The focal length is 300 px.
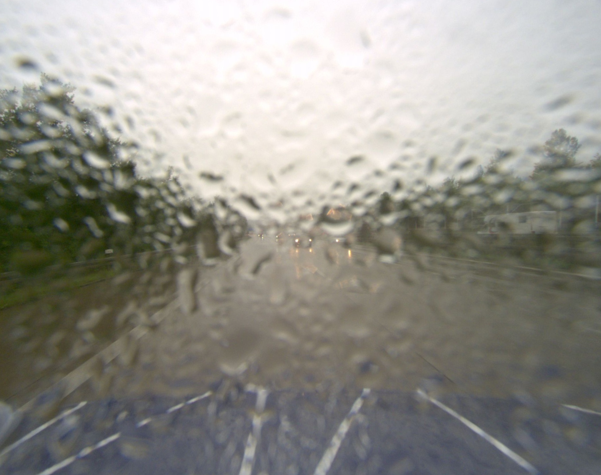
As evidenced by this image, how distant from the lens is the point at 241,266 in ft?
49.2

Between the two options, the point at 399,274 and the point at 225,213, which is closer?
the point at 399,274

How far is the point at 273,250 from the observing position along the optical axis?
1047 inches

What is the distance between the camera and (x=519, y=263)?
44.9ft

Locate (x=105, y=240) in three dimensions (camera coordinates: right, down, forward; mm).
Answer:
(-12547, 177, 17853)

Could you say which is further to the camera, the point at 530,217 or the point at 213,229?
the point at 213,229

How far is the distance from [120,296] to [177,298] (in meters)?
1.75

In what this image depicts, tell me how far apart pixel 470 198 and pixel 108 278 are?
62.8 metres

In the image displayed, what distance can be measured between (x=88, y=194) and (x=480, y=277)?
1976cm

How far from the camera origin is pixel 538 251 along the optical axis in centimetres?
1322

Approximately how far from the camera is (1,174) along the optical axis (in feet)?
40.3

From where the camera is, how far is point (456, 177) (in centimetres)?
8429

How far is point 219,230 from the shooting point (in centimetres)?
5800

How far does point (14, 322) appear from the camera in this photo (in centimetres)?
556

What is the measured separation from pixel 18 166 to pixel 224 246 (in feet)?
86.5

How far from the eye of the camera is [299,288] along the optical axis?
8685mm

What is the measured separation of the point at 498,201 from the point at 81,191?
55.4 meters

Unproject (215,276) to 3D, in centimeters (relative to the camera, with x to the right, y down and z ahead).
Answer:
(-347, 154, 1161)

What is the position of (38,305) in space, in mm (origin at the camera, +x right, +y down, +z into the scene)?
(-6508, 1677, 6713)

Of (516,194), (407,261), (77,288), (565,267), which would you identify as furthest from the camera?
(516,194)

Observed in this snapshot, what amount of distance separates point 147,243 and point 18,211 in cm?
1344

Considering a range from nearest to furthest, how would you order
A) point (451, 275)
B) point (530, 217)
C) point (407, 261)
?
point (451, 275), point (407, 261), point (530, 217)
